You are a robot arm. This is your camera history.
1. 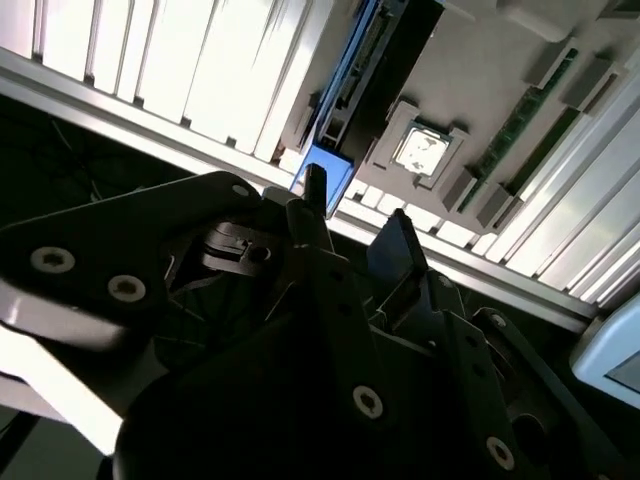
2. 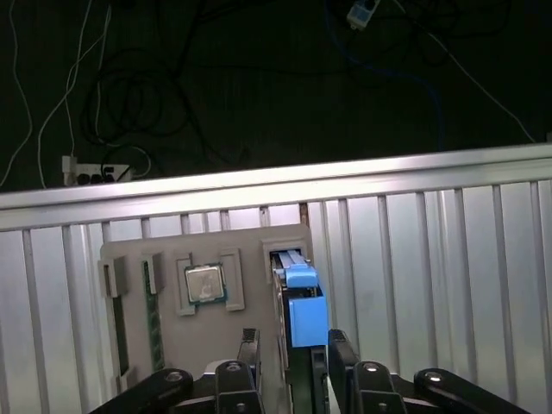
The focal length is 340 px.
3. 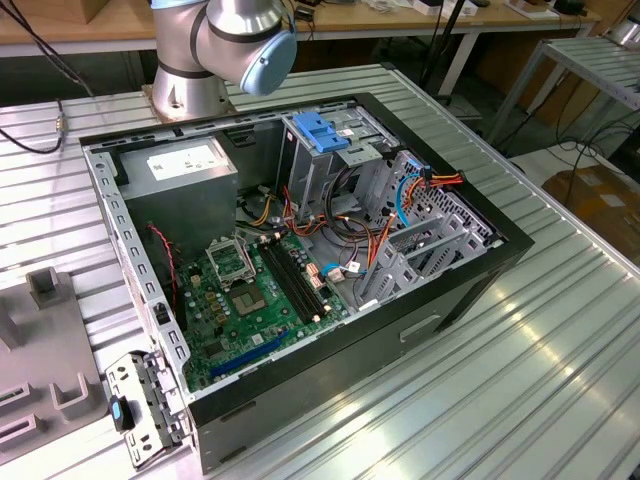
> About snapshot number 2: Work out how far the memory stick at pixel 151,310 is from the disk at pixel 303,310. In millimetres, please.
My estimate is 189 mm.
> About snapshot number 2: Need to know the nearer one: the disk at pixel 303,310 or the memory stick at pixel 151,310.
The disk, I think.
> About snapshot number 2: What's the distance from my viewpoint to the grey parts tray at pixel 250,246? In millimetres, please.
The depth is 333 mm.
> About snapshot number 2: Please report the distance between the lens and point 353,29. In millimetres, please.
It's about 1157 mm away.
